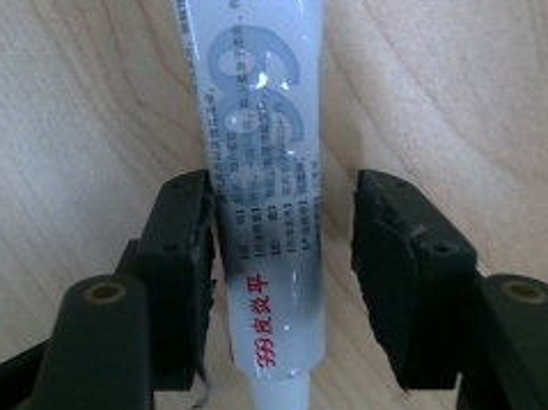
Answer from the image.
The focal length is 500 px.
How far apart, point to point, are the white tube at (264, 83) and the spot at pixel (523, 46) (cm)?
6.0 cm

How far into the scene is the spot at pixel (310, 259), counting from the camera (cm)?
8.6 cm

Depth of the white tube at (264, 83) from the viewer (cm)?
7.3 cm

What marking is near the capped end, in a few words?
Red 999 and Chinese characters

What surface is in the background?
It is a light wooden surface with visible grain.

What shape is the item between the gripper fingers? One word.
Tube

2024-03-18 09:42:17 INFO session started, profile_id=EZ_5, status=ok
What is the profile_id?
EZ_5

